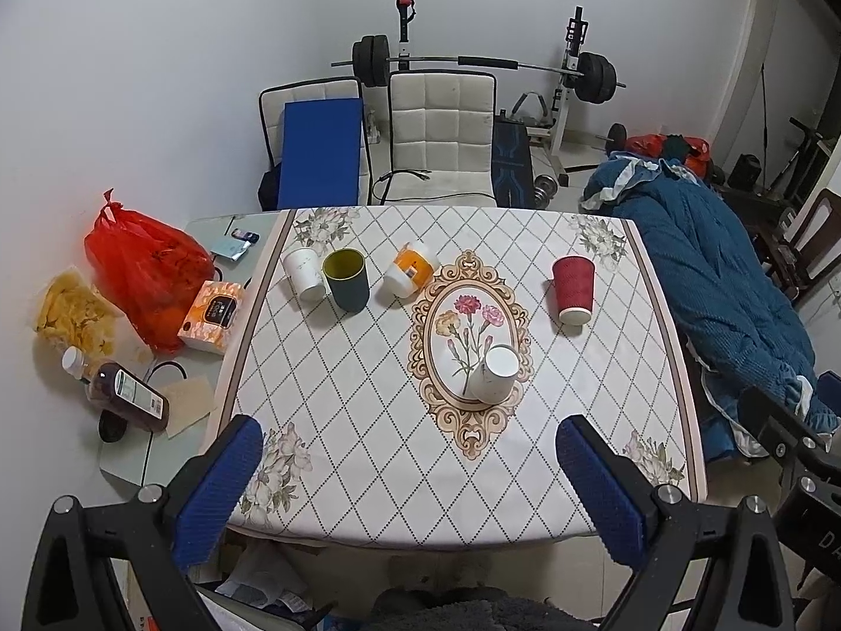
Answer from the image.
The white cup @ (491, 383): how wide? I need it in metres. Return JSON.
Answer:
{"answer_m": 0.06}
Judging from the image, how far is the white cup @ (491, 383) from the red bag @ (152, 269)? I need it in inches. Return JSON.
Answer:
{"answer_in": 25}
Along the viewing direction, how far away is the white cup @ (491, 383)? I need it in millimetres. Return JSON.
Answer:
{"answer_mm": 502}
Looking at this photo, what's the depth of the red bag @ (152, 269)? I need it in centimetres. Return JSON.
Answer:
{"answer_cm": 55}
